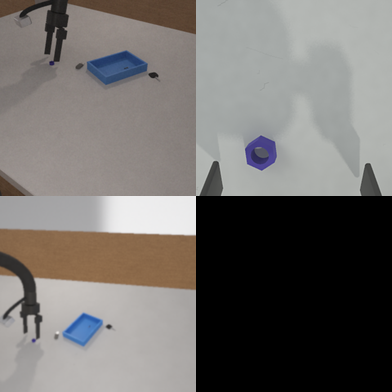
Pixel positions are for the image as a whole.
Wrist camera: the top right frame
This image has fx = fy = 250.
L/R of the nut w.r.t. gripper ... Left.
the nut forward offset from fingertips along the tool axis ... 12 mm.
